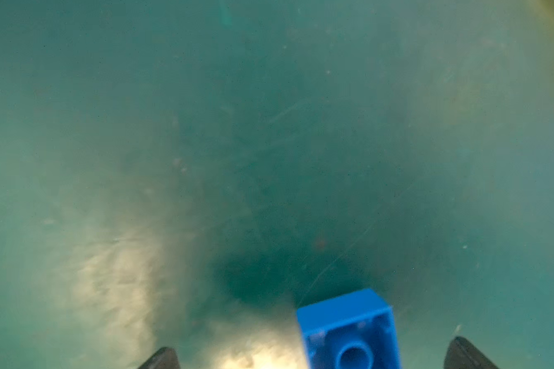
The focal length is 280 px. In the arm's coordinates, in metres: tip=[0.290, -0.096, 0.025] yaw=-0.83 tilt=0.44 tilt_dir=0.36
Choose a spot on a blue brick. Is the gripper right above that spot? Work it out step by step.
Blue brick: pixel (348, 330)
Going straight down, the gripper lands at: (303, 350)
Gap right in the image ≈ 0.017 m
Gap up in the image ≈ 0.004 m
Image right, in the arm's axes = (cos(yaw), sin(yaw)) = (cos(-0.83), sin(-0.83)) = (0.675, -0.738)
Image up, in the arm's axes = (-sin(yaw), cos(yaw)) = (0.738, 0.675)
Move = gap right × image right + gap up × image up = 0.017 × (0.675, -0.738) + 0.004 × (0.738, 0.675) = (0.014, -0.010) m
New position = tip + move = (0.290, -0.096) + (0.014, -0.010) = (0.304, -0.106) m
Distance to move = √(0.014² + (-0.010)²) = 0.017 m
Lined up (within 0.02 m)? 0.017 < 0.02, so yes
